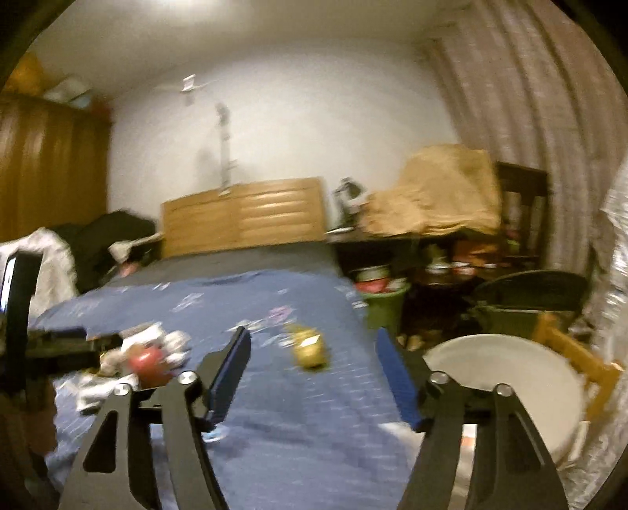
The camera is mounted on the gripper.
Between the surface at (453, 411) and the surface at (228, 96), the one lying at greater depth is the surface at (228, 96).
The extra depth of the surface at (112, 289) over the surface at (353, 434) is 78.1 cm.
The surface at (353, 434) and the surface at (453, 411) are 18.7 cm apart.
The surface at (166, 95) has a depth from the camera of 170.3 cm.
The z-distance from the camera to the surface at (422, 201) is 144.1 cm.
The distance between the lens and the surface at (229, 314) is 57.3 cm.
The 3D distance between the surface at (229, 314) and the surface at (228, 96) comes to 218.3 cm.
